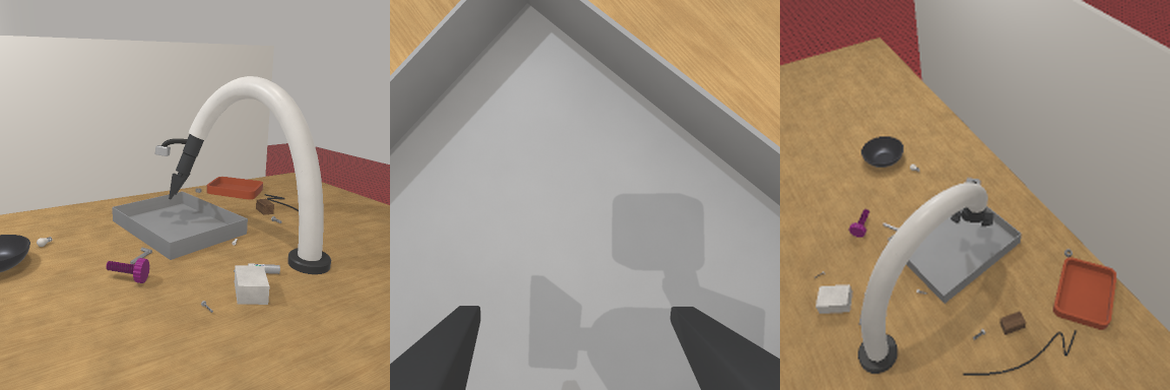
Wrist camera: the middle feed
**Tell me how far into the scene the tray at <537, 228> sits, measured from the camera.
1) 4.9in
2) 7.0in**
2)

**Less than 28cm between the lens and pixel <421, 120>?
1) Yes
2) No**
1)

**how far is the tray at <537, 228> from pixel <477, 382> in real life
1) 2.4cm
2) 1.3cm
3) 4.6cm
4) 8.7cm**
4)

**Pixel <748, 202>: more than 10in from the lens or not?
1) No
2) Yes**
1)

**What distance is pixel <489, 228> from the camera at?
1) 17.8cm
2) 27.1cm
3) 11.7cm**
1)

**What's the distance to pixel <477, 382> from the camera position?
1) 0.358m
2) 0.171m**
2)

